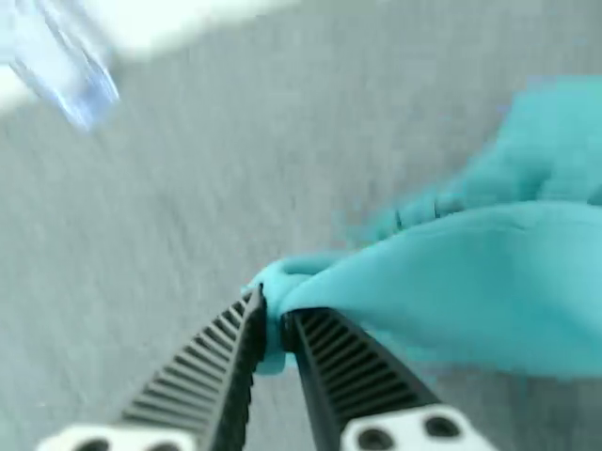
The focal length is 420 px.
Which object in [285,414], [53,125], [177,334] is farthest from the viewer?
[53,125]

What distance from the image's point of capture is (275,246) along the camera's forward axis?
12.25 inches

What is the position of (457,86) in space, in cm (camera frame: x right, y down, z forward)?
(11.9, -10.4, 31.8)

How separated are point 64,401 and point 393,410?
1.028 ft

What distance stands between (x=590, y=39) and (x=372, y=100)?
160 millimetres

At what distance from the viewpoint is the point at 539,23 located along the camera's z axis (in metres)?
0.32

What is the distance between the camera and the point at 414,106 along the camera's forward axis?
12.62 inches

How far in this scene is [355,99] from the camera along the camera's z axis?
0.34 m

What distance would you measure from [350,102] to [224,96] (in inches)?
4.37

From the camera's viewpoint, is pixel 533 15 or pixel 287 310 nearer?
pixel 287 310

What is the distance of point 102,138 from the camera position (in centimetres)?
38.6

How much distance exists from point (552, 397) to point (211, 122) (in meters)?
0.31

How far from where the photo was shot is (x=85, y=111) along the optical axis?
40.1 centimetres

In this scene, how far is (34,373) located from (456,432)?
13.83 inches

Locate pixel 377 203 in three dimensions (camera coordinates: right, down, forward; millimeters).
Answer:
(56, -16, 302)

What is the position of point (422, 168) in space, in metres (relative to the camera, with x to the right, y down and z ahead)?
(0.089, -0.041, 0.303)

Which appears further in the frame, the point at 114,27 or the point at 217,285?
the point at 114,27

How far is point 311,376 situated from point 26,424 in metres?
0.32

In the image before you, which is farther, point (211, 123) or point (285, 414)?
point (211, 123)

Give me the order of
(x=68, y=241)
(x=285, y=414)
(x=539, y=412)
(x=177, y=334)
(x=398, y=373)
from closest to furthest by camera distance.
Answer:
(x=398, y=373), (x=539, y=412), (x=285, y=414), (x=177, y=334), (x=68, y=241)

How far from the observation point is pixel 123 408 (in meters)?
0.08

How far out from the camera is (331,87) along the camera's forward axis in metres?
0.34

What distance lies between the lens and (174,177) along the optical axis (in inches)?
13.93
